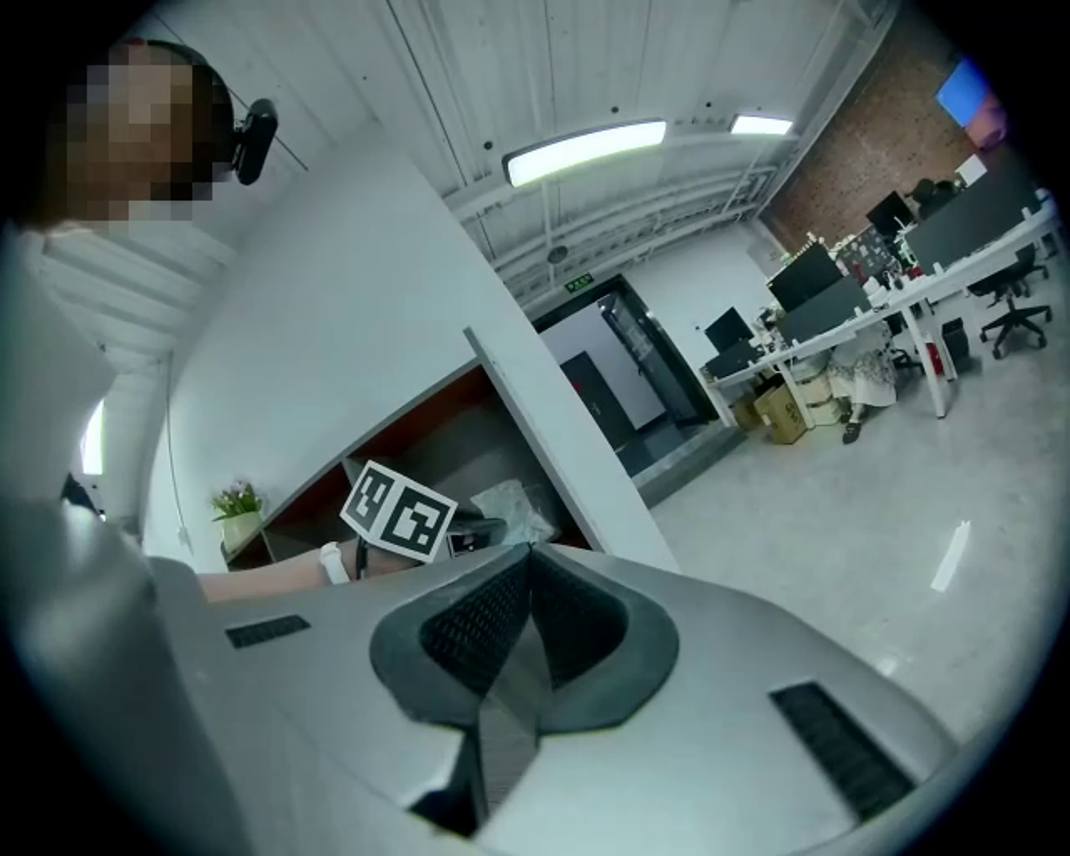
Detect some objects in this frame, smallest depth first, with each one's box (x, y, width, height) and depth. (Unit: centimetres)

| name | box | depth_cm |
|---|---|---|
| clear plastic bag | [471, 478, 87, 67] | 33.9 |
| black computer monitor | [706, 308, 46, 46] | 222.9 |
| cardboard box | [731, 393, 31, 38] | 264.7 |

